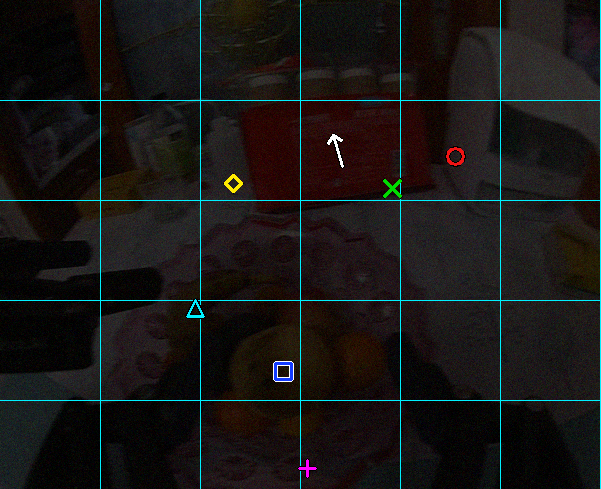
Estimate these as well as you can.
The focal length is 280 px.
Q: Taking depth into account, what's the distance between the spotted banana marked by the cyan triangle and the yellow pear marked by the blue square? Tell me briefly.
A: Around 4.3 inches, point to point.
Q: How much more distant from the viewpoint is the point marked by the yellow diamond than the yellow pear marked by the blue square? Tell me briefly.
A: The point marked by the yellow diamond is farther by 13.6 inches.
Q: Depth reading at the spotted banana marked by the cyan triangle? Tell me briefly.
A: Approximately 8.4 inches.
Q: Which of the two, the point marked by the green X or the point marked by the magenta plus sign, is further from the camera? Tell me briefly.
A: That's the point marked by the green X.
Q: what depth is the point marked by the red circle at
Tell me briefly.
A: Around 15.4 inches.
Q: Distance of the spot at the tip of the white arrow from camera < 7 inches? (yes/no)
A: no
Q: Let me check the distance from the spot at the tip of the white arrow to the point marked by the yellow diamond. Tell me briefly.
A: The distance is about 8.4 inches.
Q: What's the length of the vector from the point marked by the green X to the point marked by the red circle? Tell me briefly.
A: Around 5.1 inches, point to point.
